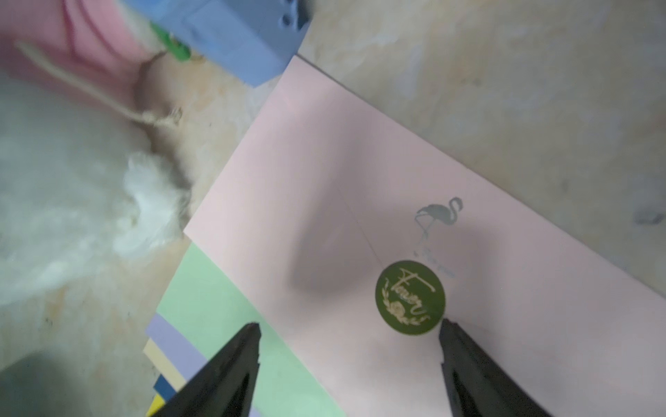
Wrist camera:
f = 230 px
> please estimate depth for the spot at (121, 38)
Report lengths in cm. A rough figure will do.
13 cm
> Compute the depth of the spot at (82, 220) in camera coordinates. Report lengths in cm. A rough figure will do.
12 cm
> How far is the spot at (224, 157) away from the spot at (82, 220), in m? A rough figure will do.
0.07 m
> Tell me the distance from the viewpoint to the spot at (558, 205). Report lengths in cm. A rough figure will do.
9 cm
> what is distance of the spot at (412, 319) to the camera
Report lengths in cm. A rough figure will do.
10 cm
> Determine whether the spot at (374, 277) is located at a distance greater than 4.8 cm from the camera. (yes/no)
yes
